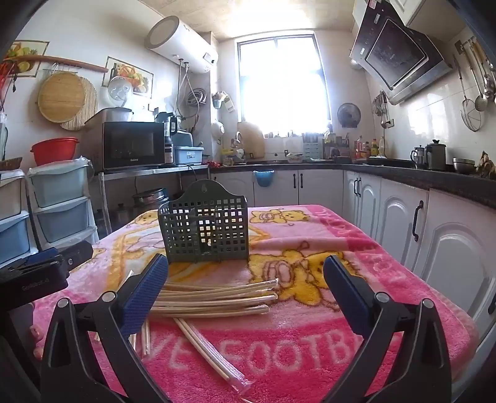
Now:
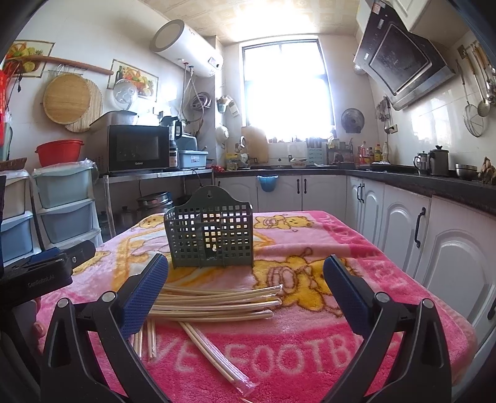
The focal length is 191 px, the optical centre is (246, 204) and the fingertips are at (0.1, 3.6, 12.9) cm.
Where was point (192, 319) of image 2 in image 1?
[187, 315]
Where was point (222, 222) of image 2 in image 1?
[217, 216]
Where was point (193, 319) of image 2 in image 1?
[188, 314]
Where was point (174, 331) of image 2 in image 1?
[168, 328]
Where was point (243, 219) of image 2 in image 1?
[238, 213]
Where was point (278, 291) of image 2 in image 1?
[274, 285]
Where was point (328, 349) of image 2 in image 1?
[326, 344]
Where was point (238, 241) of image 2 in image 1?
[233, 235]
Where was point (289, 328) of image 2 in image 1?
[285, 323]
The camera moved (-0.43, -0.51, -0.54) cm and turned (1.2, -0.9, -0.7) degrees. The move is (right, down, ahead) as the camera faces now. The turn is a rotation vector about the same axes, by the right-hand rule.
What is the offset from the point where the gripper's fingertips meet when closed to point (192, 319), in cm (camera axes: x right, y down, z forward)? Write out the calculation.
Same point in image 1: (187, 315)
Lens distortion: too large to triangulate
Estimated depth ≈ 21.1 cm
Right of the camera ≈ -7.1 cm
Down from the camera ≈ 15.3 cm
Offset = (right, down, depth) - fingertips = (-7.1, 15.3, 21.1) - (0.1, 3.6, 12.9) = (-7.2, 11.7, 8.2) cm
Between the fingers? no
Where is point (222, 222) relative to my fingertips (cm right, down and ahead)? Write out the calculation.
Same point in image 1: (217, 216)
Lens distortion: small
Corrected for the turn = (217, 216) rotated by (-1.2, 0.9, 0.7) degrees = (220, 220)
Shift in x = 220 - 222 = -2 px, too small to triangulate
Estimated depth ≈ 35.8 cm
Right of the camera = (x - centre x) * depth / focal length = (222 - 246) * 35.8 / 191 = -4.5 cm
Down from the camera = (y - centre y) * depth / focal length = (222 - 204) * 35.8 / 191 = 3.4 cm
Offset = (right, down, depth) - fingertips = (-4.5, 3.4, 35.8) - (0.1, 3.6, 12.9) = (-4.6, -0.2, 22.9) cm
Between the fingers? no
